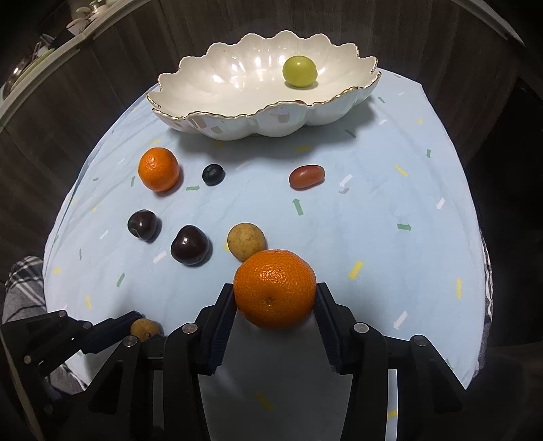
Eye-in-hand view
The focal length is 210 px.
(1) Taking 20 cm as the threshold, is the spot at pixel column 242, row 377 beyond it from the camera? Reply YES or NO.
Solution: NO
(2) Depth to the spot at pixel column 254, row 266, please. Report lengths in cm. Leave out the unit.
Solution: 11.0
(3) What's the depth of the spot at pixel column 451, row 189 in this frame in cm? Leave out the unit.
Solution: 15.0
